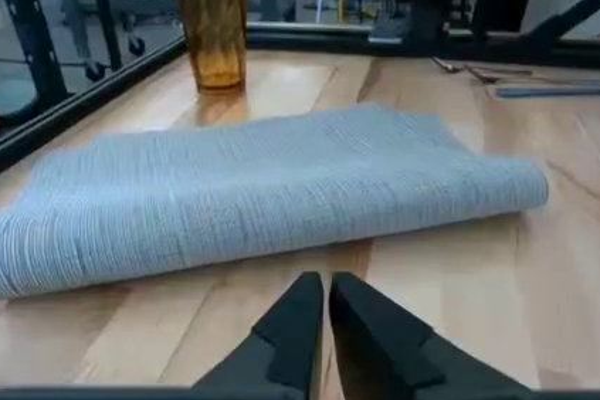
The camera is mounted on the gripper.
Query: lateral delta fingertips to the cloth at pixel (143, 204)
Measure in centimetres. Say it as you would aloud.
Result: Left by ten centimetres.
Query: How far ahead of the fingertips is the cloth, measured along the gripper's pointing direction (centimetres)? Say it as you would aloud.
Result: Seventeen centimetres.
